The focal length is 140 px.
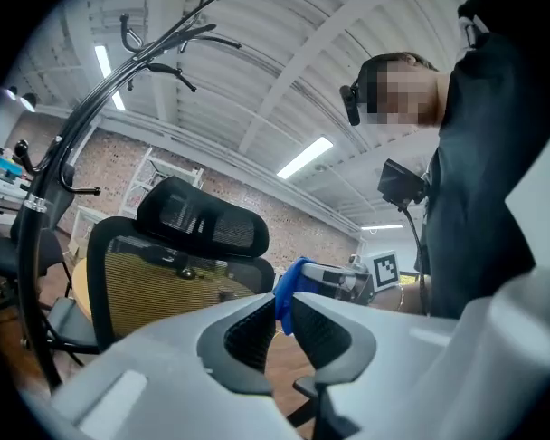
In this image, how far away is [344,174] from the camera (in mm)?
2314

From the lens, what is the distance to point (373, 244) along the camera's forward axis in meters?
4.042

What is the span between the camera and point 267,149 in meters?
2.586

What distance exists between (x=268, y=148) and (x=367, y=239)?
4.413 m

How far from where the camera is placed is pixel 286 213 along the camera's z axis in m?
3.504

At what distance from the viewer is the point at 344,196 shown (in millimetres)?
3157

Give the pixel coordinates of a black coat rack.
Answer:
[29, 252]

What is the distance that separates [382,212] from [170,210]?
170.45 inches

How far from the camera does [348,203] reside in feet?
11.164

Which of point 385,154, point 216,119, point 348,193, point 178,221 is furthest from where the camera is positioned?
point 348,193

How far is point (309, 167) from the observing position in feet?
9.271

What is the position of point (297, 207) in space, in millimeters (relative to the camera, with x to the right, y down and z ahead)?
(583, -323, 3549)

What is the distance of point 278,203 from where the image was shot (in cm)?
342.3

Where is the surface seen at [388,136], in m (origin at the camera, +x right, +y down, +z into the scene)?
(1.675, -1.264, 1.482)

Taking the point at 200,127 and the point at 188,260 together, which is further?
the point at 200,127

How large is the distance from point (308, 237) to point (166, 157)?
394.7 cm

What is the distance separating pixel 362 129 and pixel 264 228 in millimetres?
2218

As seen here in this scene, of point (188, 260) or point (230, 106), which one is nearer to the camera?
point (188, 260)
